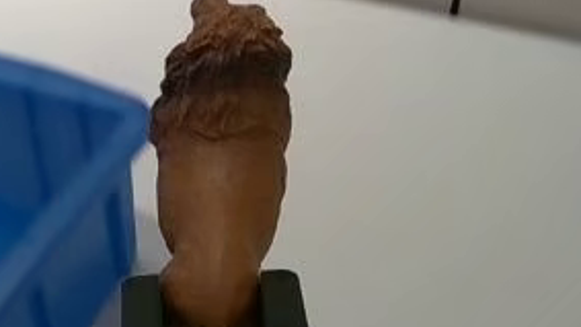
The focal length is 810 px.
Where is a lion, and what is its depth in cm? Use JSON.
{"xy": [220, 167], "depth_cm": 16.6}
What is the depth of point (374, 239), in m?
0.334
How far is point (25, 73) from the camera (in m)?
0.306
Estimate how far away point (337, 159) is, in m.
0.372
